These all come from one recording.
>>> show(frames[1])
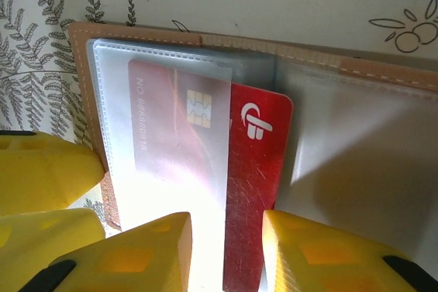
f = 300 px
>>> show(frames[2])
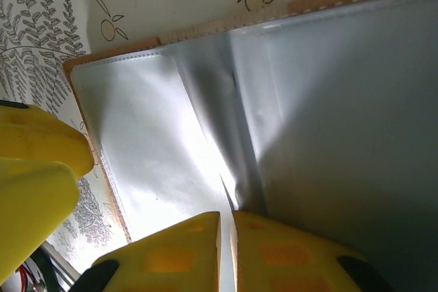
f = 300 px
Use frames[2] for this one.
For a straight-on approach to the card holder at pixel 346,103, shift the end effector 2.5 cm to the right and 4.6 cm up.
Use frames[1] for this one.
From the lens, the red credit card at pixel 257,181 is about 8.9 cm away.
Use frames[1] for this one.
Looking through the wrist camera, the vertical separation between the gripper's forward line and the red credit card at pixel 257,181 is 1.5 cm up.
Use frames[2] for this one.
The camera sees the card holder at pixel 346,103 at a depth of 6.5 cm.
